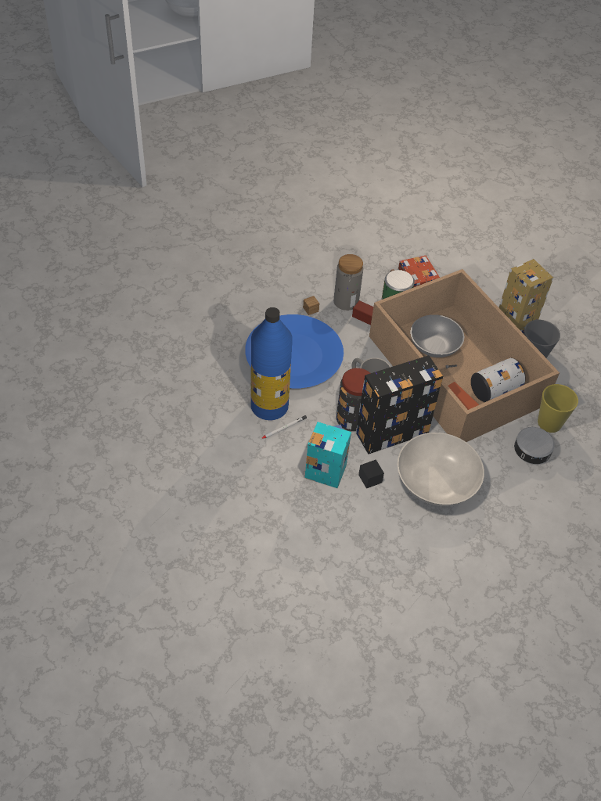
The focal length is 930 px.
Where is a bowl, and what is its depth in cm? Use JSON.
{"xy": [440, 468], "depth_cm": 206.8}
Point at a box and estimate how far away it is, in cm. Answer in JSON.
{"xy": [397, 404], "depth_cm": 197.9}
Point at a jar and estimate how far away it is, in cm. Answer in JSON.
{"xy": [348, 281], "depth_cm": 228.1}
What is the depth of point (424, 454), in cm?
208.1
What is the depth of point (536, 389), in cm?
210.8
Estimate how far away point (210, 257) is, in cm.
246.5
